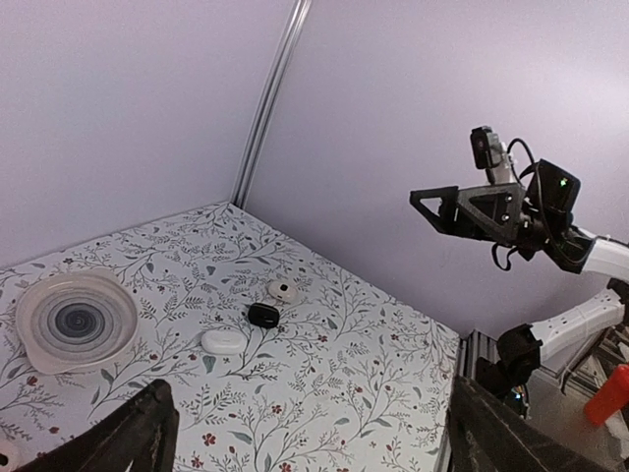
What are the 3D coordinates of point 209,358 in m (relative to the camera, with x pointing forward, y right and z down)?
(0.440, -0.145, 0.181)

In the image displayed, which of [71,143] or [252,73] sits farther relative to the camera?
[252,73]

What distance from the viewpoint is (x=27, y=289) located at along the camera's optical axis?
37.3 cm

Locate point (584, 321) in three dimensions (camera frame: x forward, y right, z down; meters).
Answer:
(0.440, 0.481, 0.158)

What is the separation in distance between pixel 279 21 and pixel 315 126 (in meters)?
0.287

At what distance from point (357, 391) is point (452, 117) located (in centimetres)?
57.6

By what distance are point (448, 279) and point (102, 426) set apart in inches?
30.76

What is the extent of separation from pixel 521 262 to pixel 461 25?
1.783 ft

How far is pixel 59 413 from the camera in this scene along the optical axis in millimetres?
268

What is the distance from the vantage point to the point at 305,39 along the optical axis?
29.77 inches

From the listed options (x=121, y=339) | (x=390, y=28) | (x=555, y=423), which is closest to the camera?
(x=121, y=339)

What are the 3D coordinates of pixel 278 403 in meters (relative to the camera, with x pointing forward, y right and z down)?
(0.412, -0.044, 0.233)

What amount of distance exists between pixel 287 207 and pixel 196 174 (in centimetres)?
26.2

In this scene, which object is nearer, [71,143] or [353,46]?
[71,143]

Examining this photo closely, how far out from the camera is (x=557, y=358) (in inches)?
25.58

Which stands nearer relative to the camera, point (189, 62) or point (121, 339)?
point (121, 339)

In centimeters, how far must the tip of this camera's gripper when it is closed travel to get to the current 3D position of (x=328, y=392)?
41.0

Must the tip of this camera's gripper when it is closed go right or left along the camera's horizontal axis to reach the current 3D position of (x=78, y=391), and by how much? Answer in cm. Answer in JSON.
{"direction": "left", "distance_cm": 28.1}

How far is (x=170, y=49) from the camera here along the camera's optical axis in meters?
0.508

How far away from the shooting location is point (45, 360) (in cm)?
30.4

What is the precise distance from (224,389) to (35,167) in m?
0.437

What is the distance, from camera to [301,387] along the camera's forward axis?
449mm

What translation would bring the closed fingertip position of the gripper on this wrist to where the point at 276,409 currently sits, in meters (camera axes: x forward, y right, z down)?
(0.308, -0.047, 0.185)

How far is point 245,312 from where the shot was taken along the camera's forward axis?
0.554m

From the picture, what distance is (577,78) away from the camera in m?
0.501

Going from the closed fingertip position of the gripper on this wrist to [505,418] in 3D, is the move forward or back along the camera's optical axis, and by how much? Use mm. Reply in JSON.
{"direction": "back", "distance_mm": 29}

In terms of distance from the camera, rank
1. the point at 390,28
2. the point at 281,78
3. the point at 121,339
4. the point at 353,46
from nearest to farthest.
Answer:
the point at 121,339 < the point at 390,28 < the point at 353,46 < the point at 281,78
